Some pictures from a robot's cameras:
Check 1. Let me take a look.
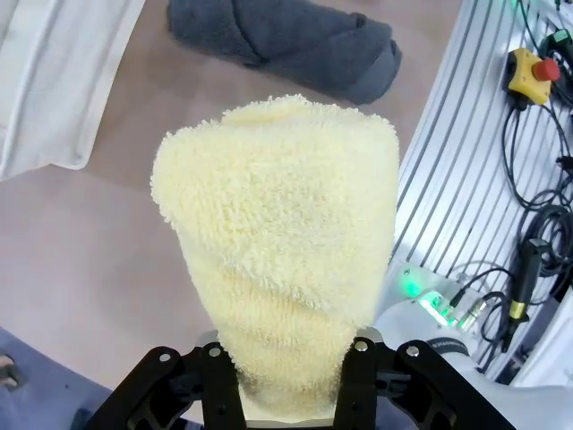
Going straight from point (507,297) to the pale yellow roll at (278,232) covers 0.646 meters.
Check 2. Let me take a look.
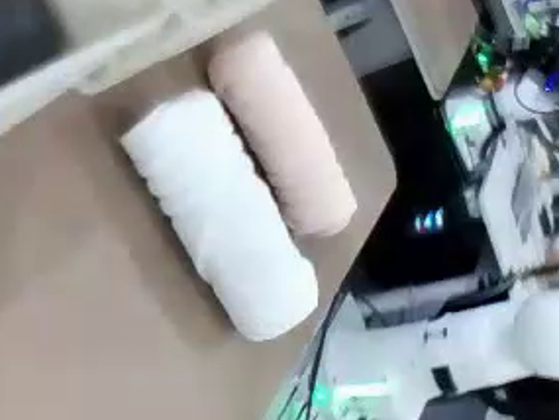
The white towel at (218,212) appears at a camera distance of 0.546 meters.
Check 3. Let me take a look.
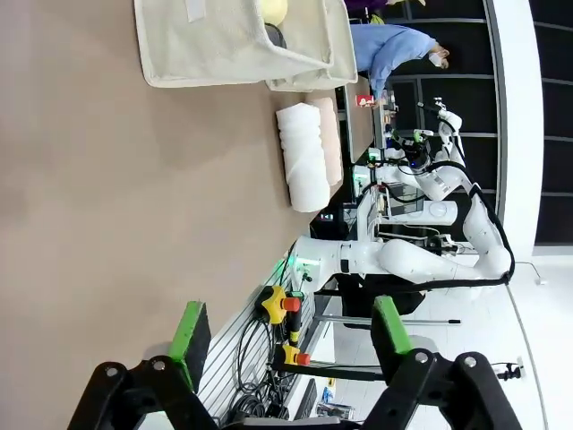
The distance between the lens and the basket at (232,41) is 0.251 meters.
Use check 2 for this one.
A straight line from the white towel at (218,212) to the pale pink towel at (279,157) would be 0.162 meters long.
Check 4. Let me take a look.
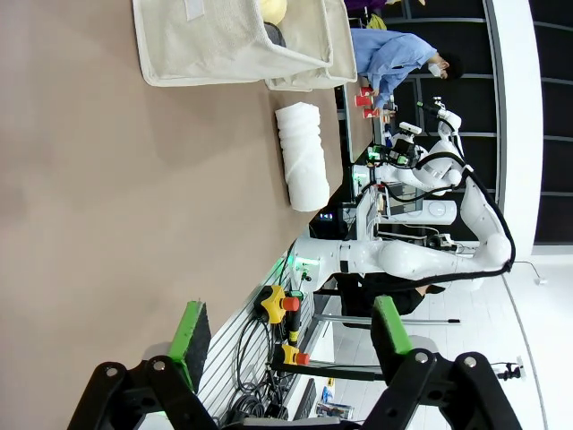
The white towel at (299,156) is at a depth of 0.594 meters.
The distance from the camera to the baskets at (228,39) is 0.251 meters.
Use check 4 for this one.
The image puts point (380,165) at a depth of 2.094 meters.
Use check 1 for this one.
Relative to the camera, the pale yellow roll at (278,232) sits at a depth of 0.082 meters.
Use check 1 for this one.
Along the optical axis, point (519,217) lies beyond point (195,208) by 0.424 meters.
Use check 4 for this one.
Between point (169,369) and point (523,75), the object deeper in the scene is point (523,75).
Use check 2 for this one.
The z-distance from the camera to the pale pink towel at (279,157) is 0.692 meters.
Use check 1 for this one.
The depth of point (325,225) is 0.081 meters.
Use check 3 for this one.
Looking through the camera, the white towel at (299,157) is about 0.596 meters away.
